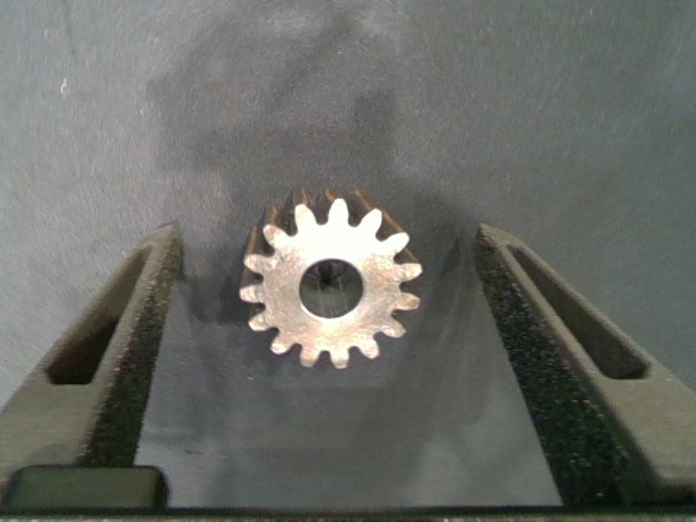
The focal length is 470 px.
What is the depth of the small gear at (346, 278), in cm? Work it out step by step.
Physical size ≈ 3.8 cm
Opposite edges: (243, 274), (405, 281)
Size in the image = √((405 − 243)² + (281 − 274)²) = 162 px
Distance from the camera = focal length × physical size ÷ size in the image = 470 × 3.8 ÷ 162 = 11.0 cm
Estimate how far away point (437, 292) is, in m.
0.136
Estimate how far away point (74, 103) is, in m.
0.119
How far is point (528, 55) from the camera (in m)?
0.115
